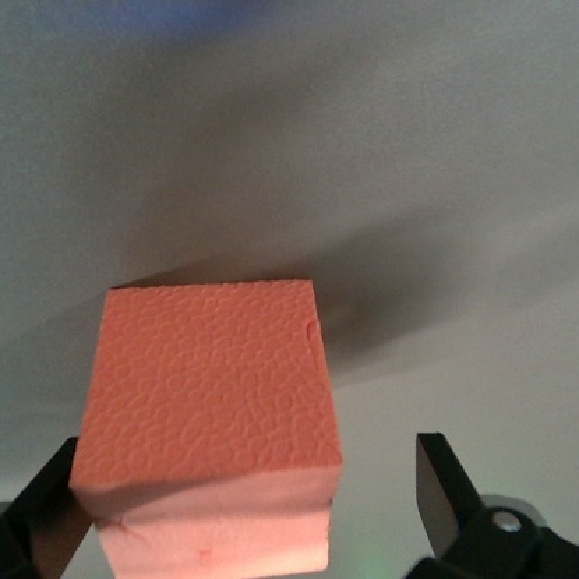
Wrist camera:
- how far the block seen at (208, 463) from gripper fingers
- 4.9 cm
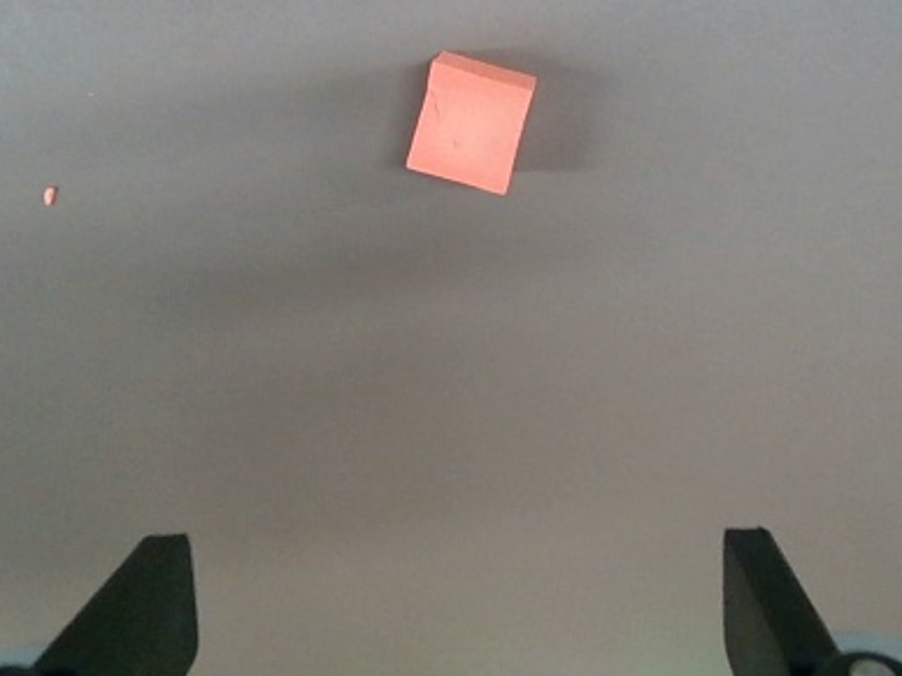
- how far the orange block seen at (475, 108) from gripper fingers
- 35.7 cm
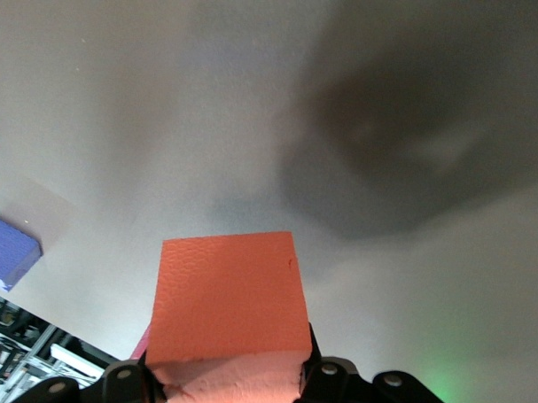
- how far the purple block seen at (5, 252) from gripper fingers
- 38.4 cm
